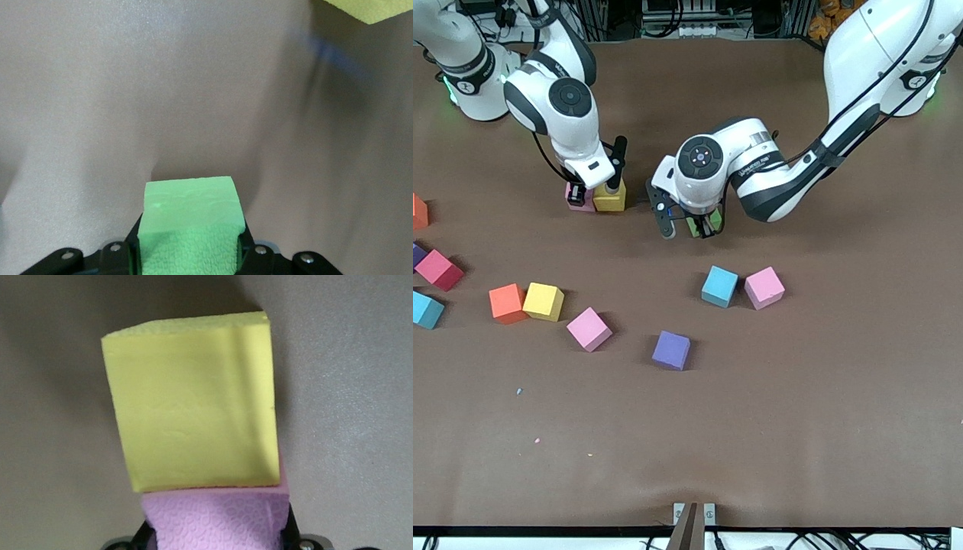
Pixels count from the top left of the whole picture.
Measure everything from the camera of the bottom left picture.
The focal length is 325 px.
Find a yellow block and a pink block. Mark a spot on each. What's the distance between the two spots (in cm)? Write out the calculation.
Yellow block: at (194, 404), depth ≈ 11.3 cm
Pink block: at (217, 539), depth ≈ 12.5 cm
Gap in the image plane ≈ 5.3 cm
Depth gap = 12.5 − 11.3 = 1.2 cm
Straight-line distance = √(gap in the image plane² + depth gap²) = √(5.3² + 1.2²) = 5.4 cm
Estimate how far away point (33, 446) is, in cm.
19.0
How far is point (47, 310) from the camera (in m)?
0.166
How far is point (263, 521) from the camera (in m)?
0.123
